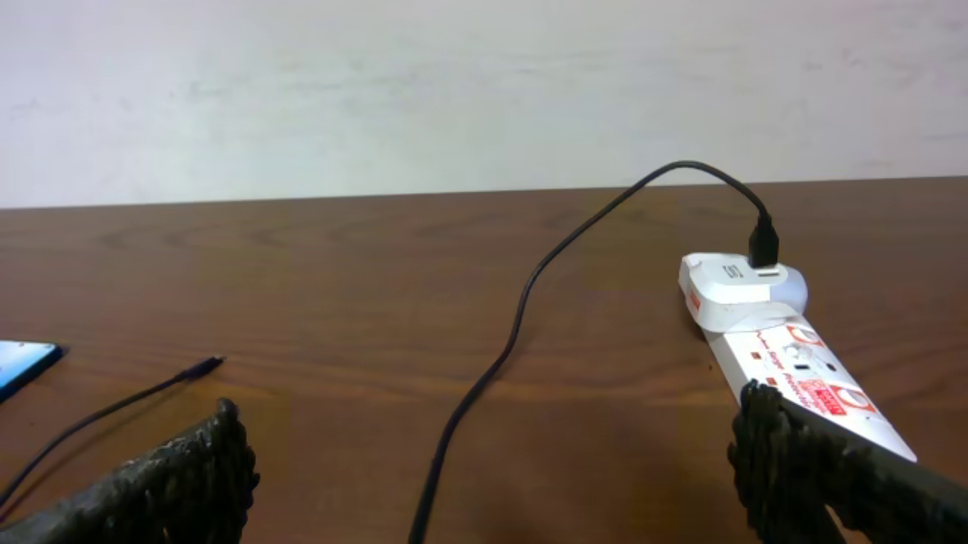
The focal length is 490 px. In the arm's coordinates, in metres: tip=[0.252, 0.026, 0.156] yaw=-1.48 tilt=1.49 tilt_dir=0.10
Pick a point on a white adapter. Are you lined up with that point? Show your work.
White adapter: at (744, 299)
Going straight down, the gripper lands: below the image
Offset right in the image: about 0.159 m
Offset up in the image: about 0.196 m
Image right, in the arm's axes = (cos(yaw), sin(yaw)) = (cos(-1.48), sin(-1.48)) = (0.091, -0.996)
Image up, in the arm's axes = (-sin(yaw), cos(yaw)) = (0.996, 0.091)
Move = offset right * image right + offset up * image up = 0.159 * (0.091, -0.996) + 0.196 * (0.996, 0.091) = (0.210, -0.141) m
New position = tip + move = (0.252, 0.026) + (0.210, -0.141) = (0.462, -0.115) m
Length of the move = sqrt(0.210^2 + (-0.141)^2) = 0.253 m
Lined up (within 0.02 m)? 0.253 >= 0.02, so no
